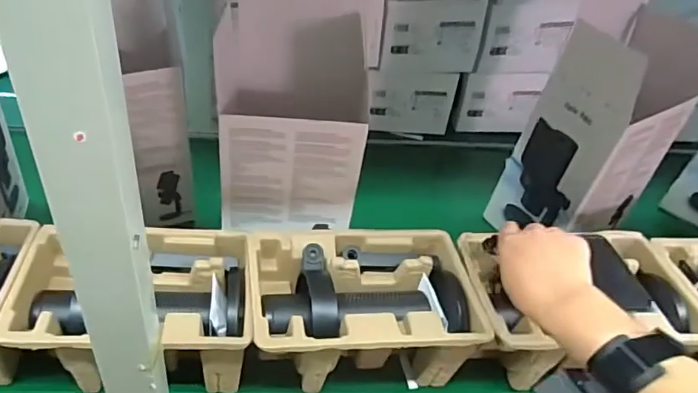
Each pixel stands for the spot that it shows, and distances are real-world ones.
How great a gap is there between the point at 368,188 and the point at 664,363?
67.6cm

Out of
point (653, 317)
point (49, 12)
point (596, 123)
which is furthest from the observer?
point (596, 123)

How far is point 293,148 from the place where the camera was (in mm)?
530

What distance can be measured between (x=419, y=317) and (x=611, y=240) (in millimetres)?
281

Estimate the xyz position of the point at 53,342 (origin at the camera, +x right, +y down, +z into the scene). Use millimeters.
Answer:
(-252, 124, 408)

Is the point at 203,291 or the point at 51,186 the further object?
the point at 203,291

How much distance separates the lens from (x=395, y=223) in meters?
1.043

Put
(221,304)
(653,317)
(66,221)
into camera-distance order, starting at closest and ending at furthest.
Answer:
(66,221) → (221,304) → (653,317)

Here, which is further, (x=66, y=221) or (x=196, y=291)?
(x=196, y=291)

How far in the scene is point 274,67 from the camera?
580 mm

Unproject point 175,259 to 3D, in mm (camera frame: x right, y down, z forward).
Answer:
(-183, 66, 520)

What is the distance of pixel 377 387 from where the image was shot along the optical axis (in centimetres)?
56.4

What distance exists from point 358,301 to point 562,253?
196 millimetres

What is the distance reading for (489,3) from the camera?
801 mm

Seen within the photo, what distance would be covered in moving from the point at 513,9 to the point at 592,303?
53.7 cm

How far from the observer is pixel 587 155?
2.075 ft

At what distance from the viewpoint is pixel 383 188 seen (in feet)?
3.324

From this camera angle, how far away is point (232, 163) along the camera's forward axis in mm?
530

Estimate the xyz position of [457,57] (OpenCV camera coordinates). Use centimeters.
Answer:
(16.3, -21.6, 84.1)

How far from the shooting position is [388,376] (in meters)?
0.564

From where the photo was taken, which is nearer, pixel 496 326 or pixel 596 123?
pixel 496 326

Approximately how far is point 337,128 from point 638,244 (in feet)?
1.220

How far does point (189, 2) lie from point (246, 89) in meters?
0.222
